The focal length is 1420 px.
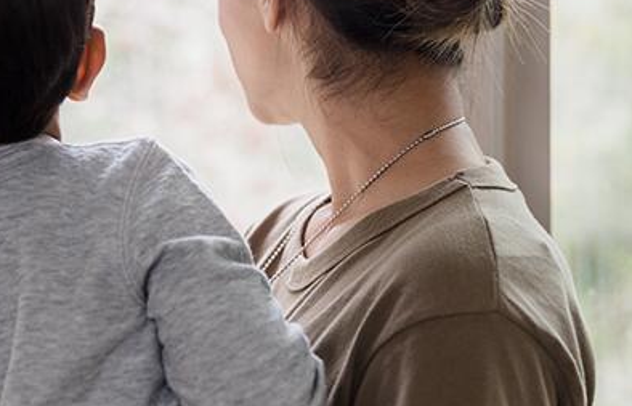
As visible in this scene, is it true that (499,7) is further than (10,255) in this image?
Yes

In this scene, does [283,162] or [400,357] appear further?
[283,162]

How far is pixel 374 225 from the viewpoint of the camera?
128cm

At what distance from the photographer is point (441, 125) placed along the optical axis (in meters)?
1.34

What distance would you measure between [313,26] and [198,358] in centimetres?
37

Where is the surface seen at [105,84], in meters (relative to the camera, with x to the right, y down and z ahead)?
(-0.24, -0.13, 1.57)

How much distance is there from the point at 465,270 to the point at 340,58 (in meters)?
0.26

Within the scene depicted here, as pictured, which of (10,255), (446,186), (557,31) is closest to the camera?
(10,255)

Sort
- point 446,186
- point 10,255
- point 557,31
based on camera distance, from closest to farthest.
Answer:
point 10,255 → point 446,186 → point 557,31

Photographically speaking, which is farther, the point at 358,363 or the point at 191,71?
the point at 191,71

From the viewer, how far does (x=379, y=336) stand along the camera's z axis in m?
1.18

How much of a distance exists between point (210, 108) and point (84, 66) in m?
0.47

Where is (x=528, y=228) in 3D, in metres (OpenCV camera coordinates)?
(0.18, 0.02, 1.26)

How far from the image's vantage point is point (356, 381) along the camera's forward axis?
1.19 metres

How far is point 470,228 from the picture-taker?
3.96ft

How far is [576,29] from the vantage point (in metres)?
1.57

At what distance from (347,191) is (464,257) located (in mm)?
244

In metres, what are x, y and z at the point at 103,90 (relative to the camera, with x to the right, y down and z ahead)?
(-0.24, -0.13, 1.57)

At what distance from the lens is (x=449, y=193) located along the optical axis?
49.7 inches

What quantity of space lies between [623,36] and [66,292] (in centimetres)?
76

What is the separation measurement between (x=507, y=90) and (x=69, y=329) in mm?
679

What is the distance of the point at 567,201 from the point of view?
159 centimetres

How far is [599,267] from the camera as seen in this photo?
160cm
